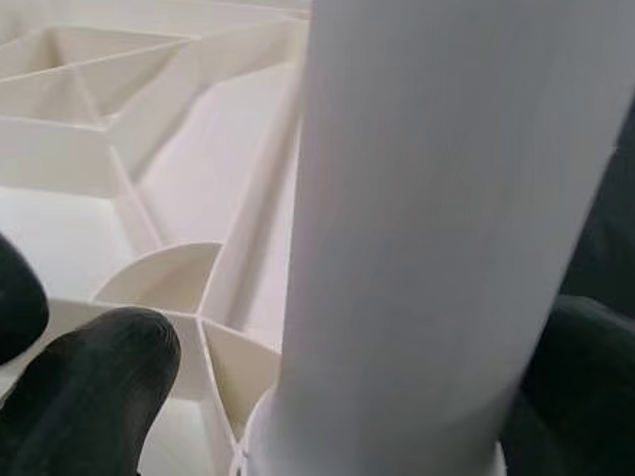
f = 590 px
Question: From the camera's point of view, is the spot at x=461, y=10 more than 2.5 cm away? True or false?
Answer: True.

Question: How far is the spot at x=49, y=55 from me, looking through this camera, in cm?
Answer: Around 38.5 cm.

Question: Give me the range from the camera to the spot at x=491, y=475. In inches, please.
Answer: Around 3.4 in.

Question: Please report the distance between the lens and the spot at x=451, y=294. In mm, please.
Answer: Around 64 mm.

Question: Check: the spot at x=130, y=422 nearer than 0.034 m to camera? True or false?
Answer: False.

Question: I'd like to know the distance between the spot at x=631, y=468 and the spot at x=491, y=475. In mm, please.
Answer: Around 22 mm.

